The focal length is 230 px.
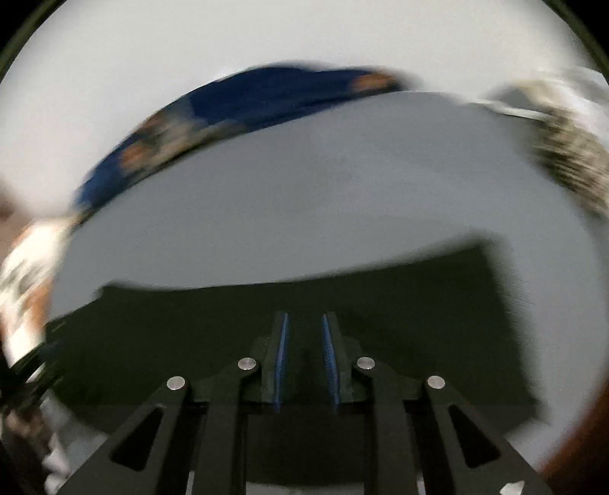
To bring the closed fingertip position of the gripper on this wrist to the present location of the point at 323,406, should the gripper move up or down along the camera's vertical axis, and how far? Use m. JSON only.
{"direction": "down", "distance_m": 0.068}

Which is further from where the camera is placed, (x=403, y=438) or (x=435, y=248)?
(x=435, y=248)

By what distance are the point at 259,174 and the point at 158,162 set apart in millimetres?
309

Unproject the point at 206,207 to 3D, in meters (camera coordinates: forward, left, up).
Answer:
(0.306, 0.136, 0.074)

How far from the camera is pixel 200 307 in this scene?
0.716 feet

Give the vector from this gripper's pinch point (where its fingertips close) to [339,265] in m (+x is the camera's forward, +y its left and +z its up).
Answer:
(0.079, -0.031, 0.031)

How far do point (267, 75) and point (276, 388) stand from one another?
1.621ft

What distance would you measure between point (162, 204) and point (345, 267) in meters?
0.34

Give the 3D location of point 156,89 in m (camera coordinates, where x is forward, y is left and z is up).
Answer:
(0.356, 0.340, 0.393)

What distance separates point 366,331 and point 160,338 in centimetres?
21.1

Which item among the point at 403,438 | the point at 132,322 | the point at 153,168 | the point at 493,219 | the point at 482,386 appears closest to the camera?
the point at 403,438

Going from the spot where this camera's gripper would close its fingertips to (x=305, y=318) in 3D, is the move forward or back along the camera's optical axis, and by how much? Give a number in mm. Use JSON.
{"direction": "forward", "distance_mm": 60}

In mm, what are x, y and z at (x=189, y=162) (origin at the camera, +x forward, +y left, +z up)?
(406, 230, 195)

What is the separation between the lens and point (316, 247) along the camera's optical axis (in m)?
0.22

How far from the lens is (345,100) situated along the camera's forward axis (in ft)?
1.23

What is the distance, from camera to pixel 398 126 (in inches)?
11.94

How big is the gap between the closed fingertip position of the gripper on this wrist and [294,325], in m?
0.06

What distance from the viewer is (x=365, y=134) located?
30.6cm

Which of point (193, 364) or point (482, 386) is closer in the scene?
point (482, 386)

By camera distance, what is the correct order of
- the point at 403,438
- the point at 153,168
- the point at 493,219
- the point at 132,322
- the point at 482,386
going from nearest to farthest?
the point at 403,438 < the point at 482,386 < the point at 493,219 < the point at 132,322 < the point at 153,168

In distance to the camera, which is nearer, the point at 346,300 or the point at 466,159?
the point at 346,300

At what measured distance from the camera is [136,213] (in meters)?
0.38

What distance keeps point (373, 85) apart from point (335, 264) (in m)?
0.39

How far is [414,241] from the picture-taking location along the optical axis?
20.1 cm

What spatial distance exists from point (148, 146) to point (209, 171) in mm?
212

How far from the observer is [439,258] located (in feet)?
0.61

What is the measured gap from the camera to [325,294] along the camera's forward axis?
0.20 m
